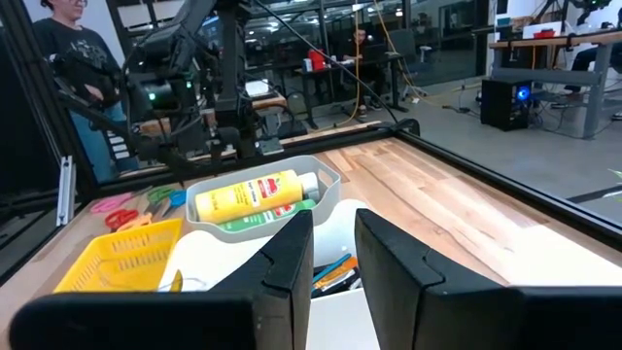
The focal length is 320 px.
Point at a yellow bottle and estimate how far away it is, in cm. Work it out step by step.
Position in the image: (227, 203)
Edges: (196, 209), (317, 182)
Apparent size = sqrt((317 - 196)^2 + (209 - 182)^2) = 124 px
Real size ≈ 16.3 cm
Depth = focal length * real size / apparent size = 320 * 16.3 / 124 = 42.1 cm
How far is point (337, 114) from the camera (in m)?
4.61
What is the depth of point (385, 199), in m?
0.50
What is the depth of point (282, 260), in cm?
7.1
